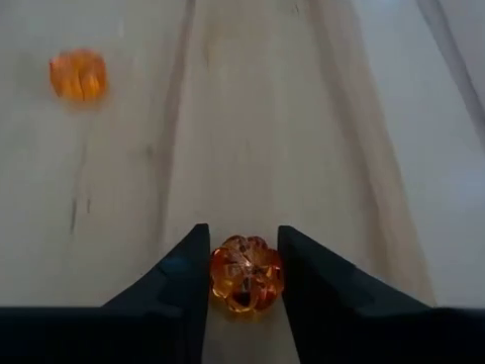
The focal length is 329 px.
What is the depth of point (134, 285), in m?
0.067
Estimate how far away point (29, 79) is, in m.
0.128
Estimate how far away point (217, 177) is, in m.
0.114
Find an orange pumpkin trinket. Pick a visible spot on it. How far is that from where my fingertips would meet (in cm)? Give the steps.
Where the fingertips would meet: at (241, 240), depth: about 10.9 cm
Orange pumpkin trinket: at (246, 275), depth: about 9.6 cm
Forward = object depth - fingertip depth = 9.6 - 10.9 = -1.3 cm
Right of the fingertips: about 0.0 cm
Down from the fingertips: about 0.8 cm
Distance = sqrt(forward^2 + right^2 + down^2) = sqrt((-1.3)^2 + 0.0^2 + 0.8^2) = 1.5 cm
